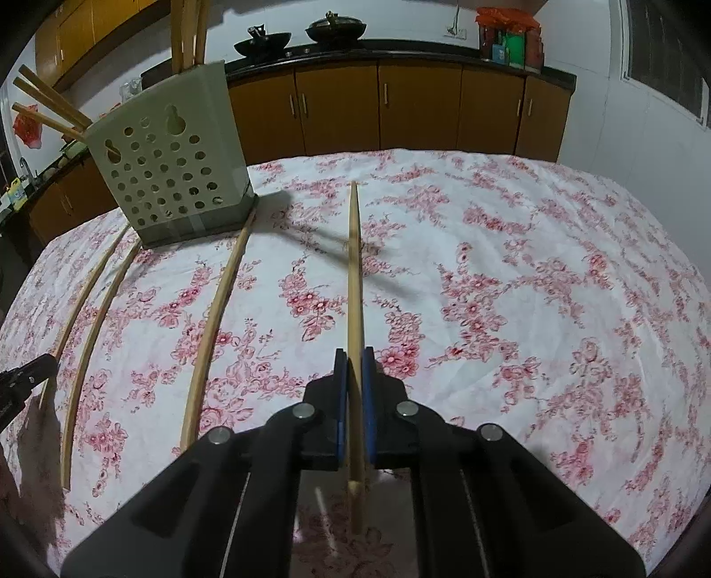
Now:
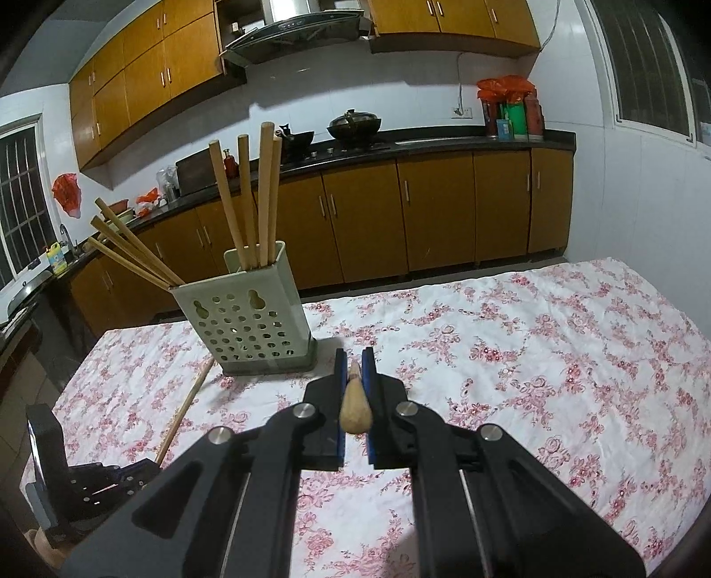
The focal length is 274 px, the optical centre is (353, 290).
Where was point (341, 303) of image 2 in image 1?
[297, 161]
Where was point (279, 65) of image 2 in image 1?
out of view
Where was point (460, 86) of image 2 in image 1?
[458, 8]
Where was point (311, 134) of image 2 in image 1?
[288, 35]
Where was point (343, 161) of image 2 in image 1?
[319, 59]
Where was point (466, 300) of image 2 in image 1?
[454, 167]
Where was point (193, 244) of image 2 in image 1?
hidden
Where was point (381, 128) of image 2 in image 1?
[365, 34]
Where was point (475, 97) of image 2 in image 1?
[472, 21]
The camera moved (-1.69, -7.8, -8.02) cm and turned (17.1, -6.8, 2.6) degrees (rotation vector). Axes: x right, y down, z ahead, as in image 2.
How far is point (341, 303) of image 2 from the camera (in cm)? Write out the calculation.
Match in image 1: (297, 161)
Lens distortion: too large to triangulate
Depth ≈ 42.4 cm
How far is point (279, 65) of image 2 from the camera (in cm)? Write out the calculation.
Match in image 1: out of view, so can't triangulate
Depth ≈ 136.7 cm
